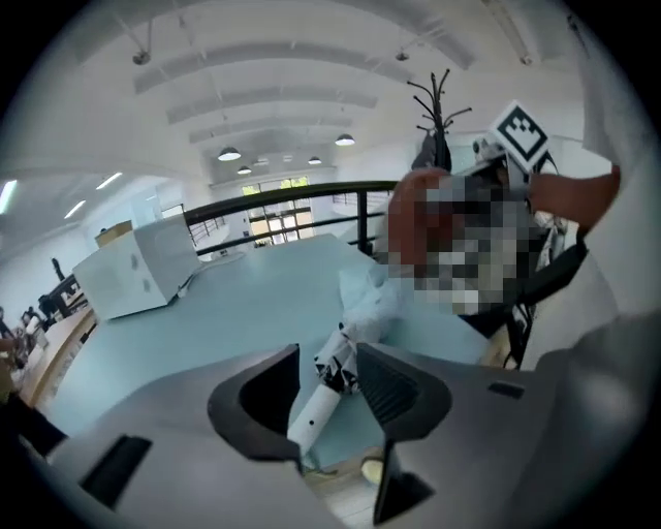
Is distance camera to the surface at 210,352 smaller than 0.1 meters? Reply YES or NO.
NO

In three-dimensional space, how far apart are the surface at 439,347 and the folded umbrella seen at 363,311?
0.155 meters

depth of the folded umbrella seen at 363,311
0.229 meters

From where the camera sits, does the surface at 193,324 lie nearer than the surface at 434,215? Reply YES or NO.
NO

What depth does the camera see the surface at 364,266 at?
0.480 meters

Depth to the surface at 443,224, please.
0.182 meters

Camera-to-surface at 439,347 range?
0.219 meters

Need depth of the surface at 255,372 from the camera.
0.065 meters

